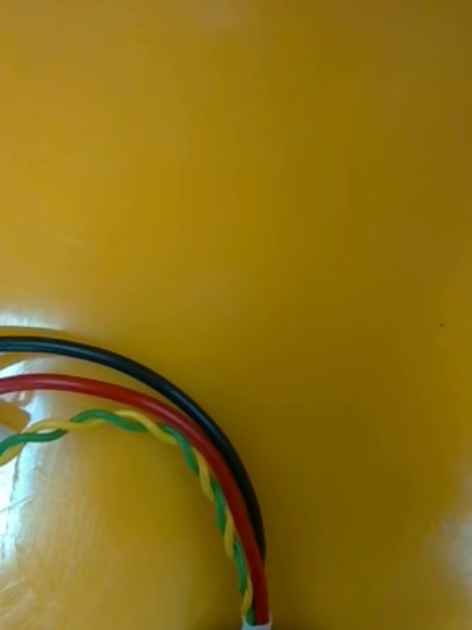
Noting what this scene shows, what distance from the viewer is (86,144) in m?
0.073

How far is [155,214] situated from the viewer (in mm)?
76

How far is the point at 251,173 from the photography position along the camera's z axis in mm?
74

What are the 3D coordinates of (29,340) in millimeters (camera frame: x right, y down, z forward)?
(-26, 3, 81)

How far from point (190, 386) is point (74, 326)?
17 millimetres

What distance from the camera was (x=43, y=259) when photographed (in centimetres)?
7.8

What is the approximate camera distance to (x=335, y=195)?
7.4 cm

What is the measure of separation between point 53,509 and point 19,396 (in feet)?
0.060

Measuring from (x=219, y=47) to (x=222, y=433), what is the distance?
47 millimetres

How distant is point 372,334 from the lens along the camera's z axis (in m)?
0.079

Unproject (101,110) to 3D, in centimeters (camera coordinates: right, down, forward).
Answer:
(-1.5, -2.3, 7.2)

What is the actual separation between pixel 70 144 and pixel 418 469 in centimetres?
6.1

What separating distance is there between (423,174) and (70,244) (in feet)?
0.139

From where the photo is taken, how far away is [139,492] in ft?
0.287

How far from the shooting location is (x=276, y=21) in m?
0.069

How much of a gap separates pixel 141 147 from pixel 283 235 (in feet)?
0.063

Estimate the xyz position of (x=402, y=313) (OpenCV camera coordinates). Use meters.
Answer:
(0.021, 0.000, 0.078)

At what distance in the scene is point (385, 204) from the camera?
0.074m
